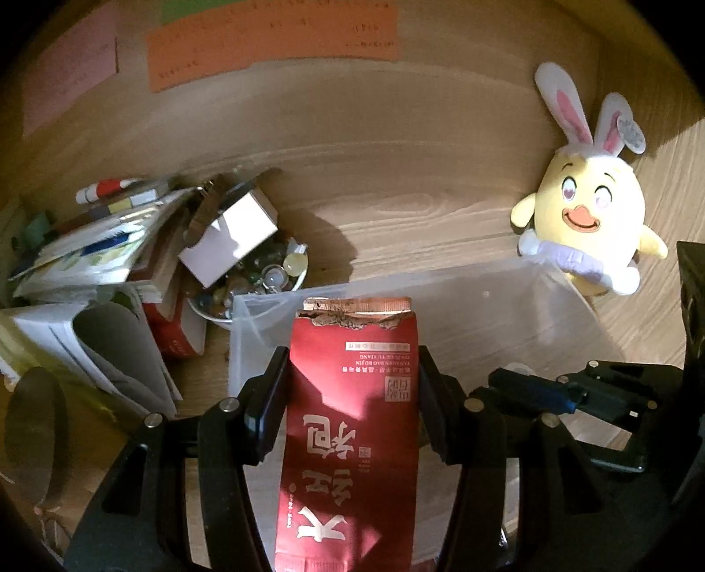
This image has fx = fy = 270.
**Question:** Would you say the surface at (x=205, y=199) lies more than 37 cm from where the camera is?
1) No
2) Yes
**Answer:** 1)

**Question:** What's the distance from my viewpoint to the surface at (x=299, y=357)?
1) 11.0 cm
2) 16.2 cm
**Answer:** 1)

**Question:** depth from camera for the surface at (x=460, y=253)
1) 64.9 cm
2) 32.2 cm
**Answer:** 2)

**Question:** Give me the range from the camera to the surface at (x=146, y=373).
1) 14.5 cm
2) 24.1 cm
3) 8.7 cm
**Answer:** 1)

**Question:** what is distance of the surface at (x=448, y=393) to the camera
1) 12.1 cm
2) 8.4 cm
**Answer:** 2)

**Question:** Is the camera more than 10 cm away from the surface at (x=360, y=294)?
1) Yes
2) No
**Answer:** 1)

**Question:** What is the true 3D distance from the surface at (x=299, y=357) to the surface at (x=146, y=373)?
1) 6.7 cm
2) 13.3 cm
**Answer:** 2)

